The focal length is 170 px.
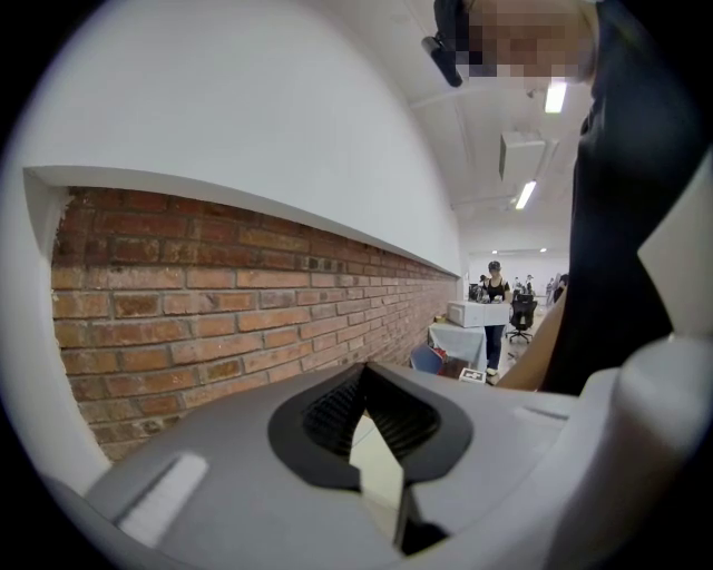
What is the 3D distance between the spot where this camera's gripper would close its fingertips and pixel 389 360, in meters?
1.039

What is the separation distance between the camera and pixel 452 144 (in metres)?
1.640

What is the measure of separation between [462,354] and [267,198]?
2060mm

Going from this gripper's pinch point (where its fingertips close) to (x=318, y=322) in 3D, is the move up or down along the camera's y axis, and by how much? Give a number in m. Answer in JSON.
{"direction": "down", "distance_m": 0.091}

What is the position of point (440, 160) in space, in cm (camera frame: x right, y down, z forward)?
(120.8, -180.8, 200.9)

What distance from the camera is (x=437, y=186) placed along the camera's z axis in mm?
1768

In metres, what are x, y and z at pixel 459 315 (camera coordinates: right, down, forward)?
(1.151, 0.375, 1.732)

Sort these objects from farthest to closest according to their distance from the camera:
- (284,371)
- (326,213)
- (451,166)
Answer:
1. (451,166)
2. (284,371)
3. (326,213)

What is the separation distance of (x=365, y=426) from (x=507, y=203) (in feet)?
13.027

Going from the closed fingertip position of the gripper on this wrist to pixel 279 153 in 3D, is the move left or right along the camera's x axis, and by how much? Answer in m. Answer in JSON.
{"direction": "left", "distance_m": 0.191}

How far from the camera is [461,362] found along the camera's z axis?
160.5cm

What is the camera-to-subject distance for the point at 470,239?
3.923 meters

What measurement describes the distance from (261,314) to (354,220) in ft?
1.330

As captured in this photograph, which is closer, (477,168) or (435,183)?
(435,183)

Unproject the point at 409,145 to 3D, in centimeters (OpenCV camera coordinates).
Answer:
(38.6, -105.3, 103.9)

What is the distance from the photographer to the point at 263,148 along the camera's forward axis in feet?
0.911

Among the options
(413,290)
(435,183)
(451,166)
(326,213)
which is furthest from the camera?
(451,166)

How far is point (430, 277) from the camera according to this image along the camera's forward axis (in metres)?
1.848

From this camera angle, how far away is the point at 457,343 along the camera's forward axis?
1611 millimetres

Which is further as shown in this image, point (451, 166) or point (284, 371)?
point (451, 166)

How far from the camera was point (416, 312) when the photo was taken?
1431mm

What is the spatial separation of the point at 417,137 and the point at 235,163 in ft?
5.687

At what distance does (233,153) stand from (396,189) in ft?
2.463

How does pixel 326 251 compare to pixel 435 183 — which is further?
pixel 435 183

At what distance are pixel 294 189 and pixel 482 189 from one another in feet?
12.793

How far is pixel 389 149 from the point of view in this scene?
756 mm

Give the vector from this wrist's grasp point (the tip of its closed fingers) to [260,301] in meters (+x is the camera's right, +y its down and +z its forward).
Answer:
(-0.285, -0.002, 0.320)
